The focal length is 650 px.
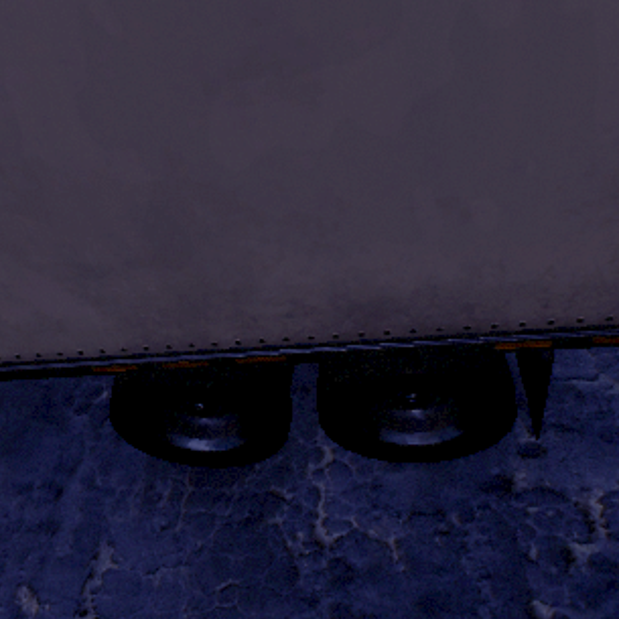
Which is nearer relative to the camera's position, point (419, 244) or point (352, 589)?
point (419, 244)

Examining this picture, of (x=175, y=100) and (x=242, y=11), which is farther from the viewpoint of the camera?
(x=175, y=100)

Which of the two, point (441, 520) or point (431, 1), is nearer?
point (431, 1)

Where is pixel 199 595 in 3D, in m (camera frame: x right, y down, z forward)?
(-0.65, 1.62, 3.94)

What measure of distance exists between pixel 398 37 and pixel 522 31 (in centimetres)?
36

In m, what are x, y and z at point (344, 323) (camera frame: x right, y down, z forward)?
(0.15, 0.05, 3.07)

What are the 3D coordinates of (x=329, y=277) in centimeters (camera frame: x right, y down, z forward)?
(8, -15, 281)

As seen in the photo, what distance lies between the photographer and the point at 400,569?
152 inches

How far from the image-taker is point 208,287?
9.48 feet

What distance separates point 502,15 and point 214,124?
981 millimetres

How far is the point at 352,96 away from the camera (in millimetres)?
2092

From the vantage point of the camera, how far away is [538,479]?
13.2 ft

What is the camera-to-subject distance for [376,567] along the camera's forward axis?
3.88m

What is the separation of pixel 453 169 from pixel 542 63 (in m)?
0.47

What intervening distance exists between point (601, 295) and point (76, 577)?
341 centimetres

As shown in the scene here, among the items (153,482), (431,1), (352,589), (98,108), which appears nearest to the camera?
(431,1)

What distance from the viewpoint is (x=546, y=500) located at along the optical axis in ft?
12.9

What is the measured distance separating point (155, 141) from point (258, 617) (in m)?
2.79

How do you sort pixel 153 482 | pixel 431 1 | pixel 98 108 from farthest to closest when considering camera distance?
pixel 153 482, pixel 98 108, pixel 431 1

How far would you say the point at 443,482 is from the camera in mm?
4101

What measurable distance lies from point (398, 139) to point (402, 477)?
251 centimetres

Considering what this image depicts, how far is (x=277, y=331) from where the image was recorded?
3140 mm

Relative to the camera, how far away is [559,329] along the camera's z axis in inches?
120
